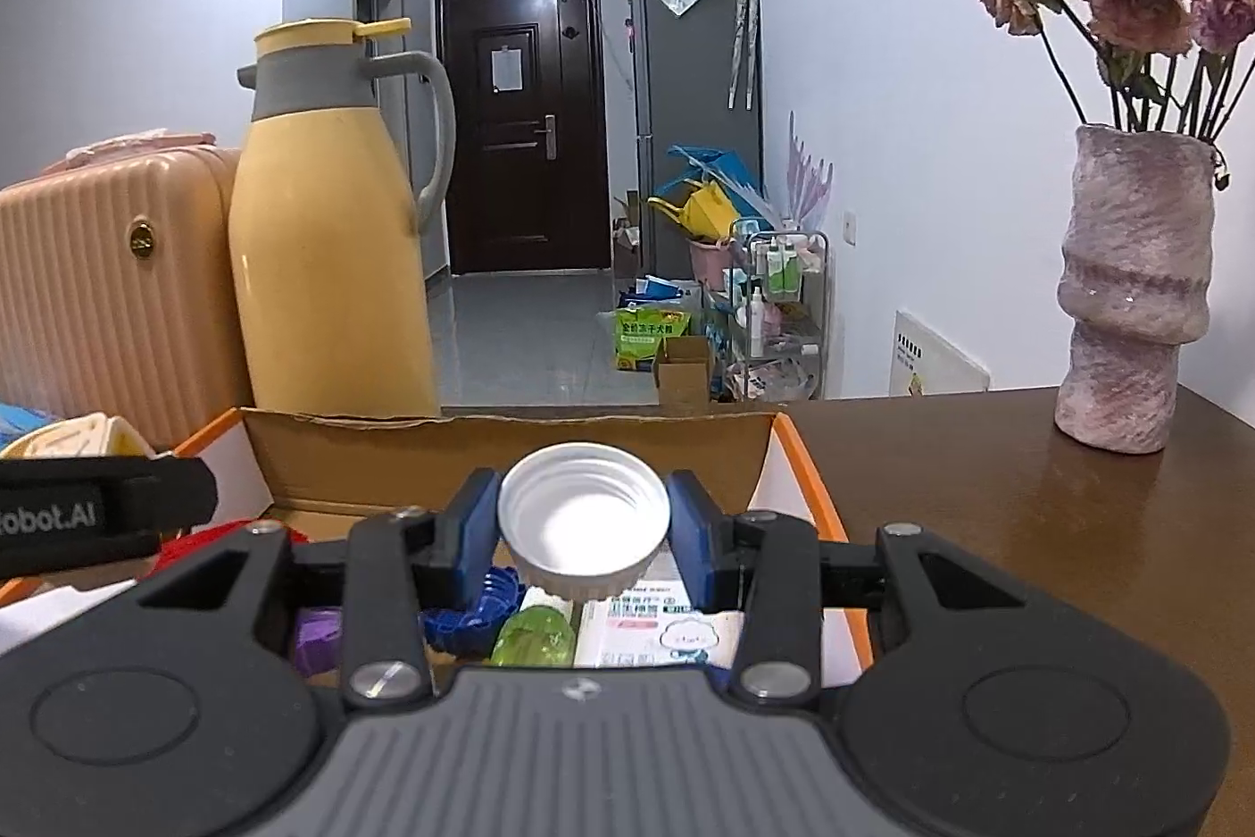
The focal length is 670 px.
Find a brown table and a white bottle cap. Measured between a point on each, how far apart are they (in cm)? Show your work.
Brown table: pixel (983, 488), depth ≈ 37.5 cm
White bottle cap: pixel (582, 519), depth ≈ 14.0 cm
Gap in the image plane ≈ 27.2 cm
Depth gap = 37.5 − 14.0 = 23.5 cm
Straight-line distance = √(gap in the image plane² + depth gap²) = √(27.2² + 23.5²) = 35.9 cm
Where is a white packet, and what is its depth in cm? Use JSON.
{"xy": [654, 631], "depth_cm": 22.6}
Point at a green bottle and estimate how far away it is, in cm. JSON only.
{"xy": [533, 635], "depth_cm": 24.9}
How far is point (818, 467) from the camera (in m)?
0.430
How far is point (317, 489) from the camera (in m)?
0.389
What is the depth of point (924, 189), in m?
1.235
